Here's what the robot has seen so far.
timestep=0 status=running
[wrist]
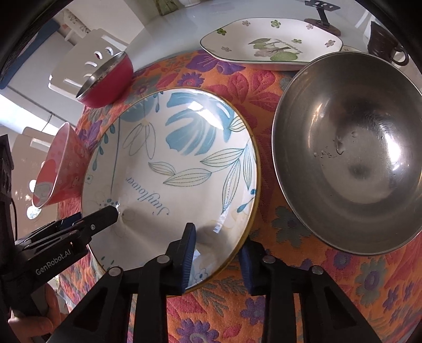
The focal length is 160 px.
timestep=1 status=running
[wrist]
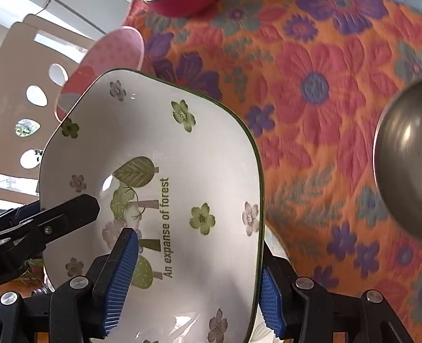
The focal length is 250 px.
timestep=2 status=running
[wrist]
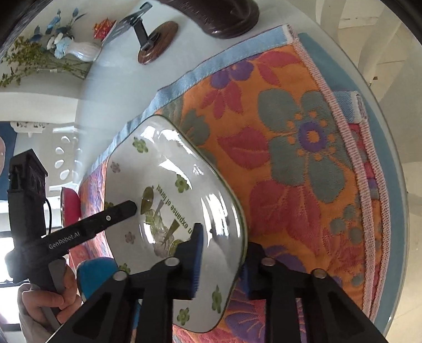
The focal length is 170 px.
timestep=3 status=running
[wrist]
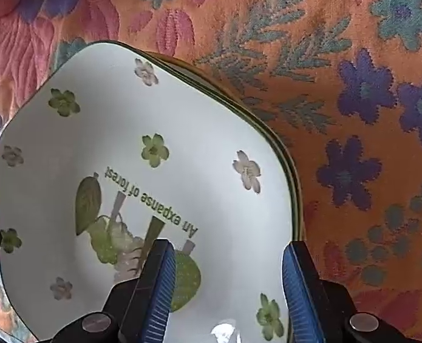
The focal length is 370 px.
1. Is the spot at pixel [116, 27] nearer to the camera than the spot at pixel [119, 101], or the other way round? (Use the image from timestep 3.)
spot at pixel [119, 101]
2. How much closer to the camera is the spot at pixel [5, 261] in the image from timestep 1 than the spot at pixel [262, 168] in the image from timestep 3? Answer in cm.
5.3
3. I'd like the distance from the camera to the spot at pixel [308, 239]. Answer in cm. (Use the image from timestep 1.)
20.1
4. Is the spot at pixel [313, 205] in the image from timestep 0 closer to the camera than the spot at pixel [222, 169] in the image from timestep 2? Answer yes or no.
Yes
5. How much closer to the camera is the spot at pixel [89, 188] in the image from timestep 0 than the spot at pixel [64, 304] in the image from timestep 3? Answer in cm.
4.8
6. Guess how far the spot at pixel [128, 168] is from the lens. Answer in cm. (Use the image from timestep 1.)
15.7
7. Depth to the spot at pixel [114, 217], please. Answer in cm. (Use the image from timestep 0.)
14.6
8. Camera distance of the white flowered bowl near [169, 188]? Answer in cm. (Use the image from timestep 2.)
15.8
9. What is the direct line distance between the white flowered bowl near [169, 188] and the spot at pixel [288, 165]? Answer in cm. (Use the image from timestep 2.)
10.6
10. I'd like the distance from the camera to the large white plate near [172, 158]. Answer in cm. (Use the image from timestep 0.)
15.1
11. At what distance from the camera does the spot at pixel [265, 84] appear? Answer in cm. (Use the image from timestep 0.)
14.6
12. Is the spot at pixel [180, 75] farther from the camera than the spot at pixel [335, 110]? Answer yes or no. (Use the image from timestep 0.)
Yes
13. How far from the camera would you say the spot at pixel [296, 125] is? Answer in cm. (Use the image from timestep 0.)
9.4
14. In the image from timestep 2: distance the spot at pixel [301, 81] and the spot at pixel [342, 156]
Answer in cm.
6.0
